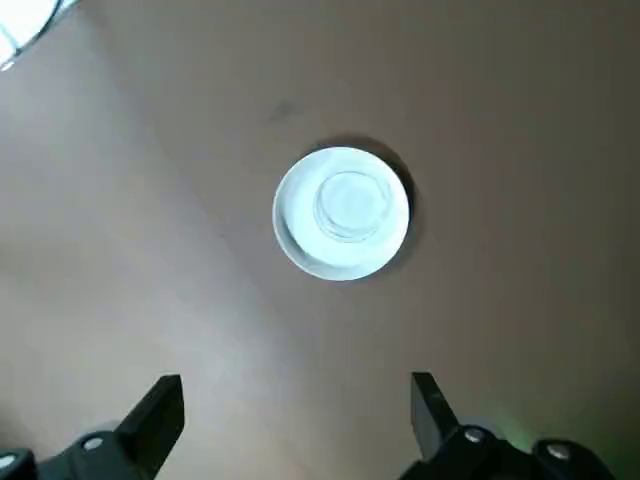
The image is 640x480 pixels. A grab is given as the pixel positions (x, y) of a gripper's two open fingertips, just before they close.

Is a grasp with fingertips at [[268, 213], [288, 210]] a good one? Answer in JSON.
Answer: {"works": true}

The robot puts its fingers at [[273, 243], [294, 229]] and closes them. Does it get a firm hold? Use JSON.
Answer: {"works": true}

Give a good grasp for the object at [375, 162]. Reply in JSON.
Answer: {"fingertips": [[336, 285], [339, 259]]}

